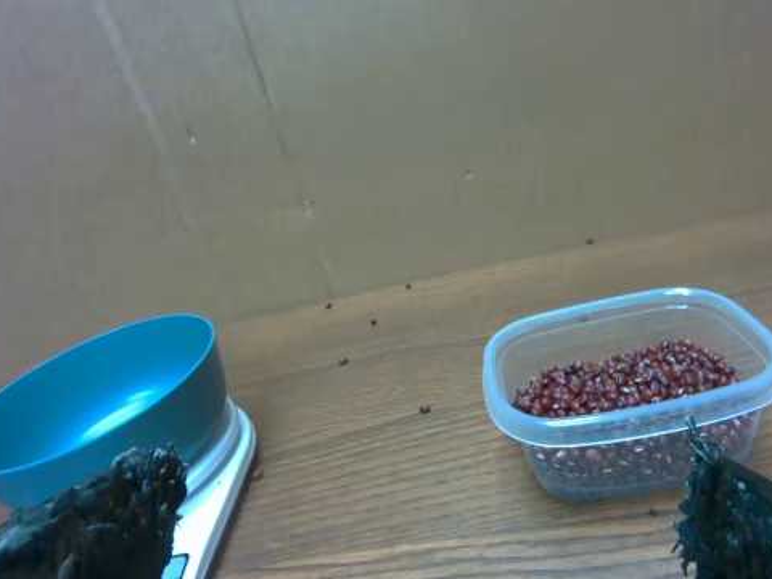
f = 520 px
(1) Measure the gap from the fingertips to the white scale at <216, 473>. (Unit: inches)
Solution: 12.5 inches.
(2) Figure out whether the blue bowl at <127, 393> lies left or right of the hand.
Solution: Left.
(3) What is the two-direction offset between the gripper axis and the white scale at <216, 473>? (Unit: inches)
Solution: 6.1 inches left, 7.6 inches down.
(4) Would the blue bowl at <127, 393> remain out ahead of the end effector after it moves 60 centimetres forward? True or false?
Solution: False.
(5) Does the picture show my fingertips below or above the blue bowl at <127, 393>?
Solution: Below.
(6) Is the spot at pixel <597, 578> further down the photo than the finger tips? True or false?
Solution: True.
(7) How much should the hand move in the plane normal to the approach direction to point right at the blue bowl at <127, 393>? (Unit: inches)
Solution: 10.2 inches left, 7.3 inches down.
